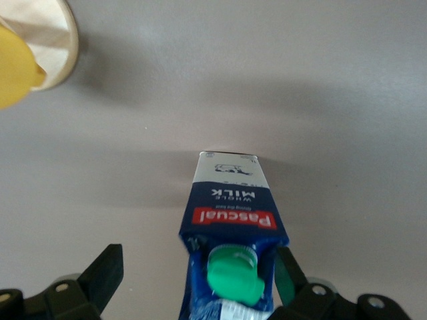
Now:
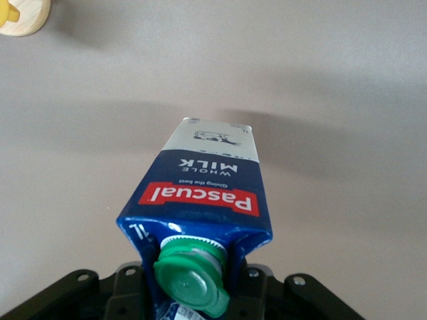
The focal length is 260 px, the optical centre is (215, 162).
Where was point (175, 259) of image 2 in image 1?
moved
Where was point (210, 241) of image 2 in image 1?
moved
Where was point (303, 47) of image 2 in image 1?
[385, 110]
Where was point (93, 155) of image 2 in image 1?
[117, 230]
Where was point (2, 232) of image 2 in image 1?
out of view
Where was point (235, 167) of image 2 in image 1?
moved
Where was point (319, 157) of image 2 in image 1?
[394, 233]
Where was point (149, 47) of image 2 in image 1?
[198, 106]
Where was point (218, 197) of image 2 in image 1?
moved
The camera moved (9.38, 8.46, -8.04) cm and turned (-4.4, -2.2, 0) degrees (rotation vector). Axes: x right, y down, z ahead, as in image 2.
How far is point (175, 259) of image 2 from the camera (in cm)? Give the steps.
Same point in image 1: it moved, so can't triangulate
Estimated depth ≈ 10.8 cm
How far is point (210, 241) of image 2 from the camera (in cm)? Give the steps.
Same point in image 1: it moved, so can't triangulate
Estimated depth ≈ 11.3 cm
